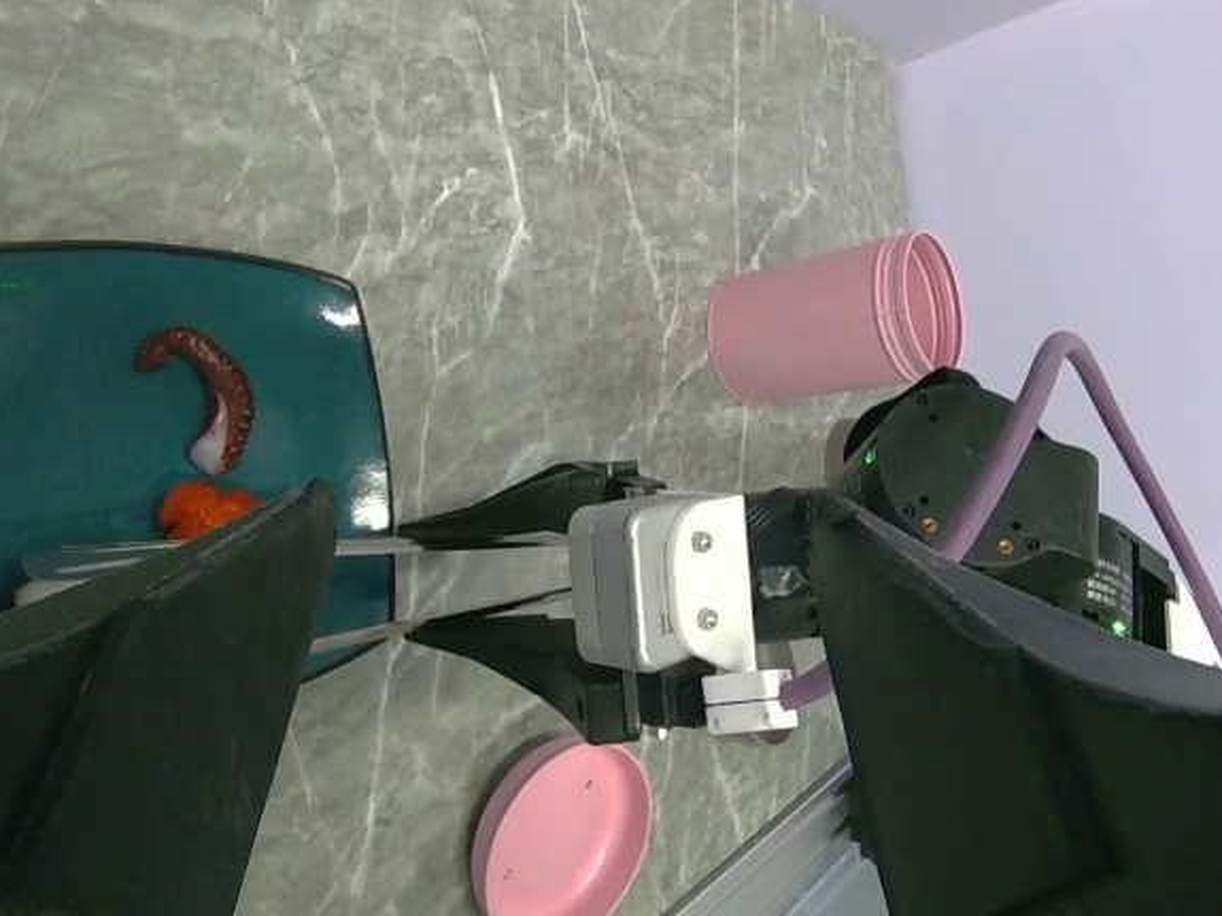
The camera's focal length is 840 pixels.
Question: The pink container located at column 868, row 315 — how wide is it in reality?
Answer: About 9.8cm.

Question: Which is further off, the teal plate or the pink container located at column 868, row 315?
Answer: The pink container.

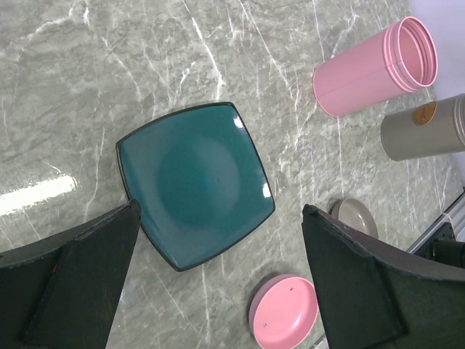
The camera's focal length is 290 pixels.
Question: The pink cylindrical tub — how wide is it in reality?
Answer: About 9.4cm.

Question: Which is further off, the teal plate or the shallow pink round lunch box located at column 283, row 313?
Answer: The shallow pink round lunch box.

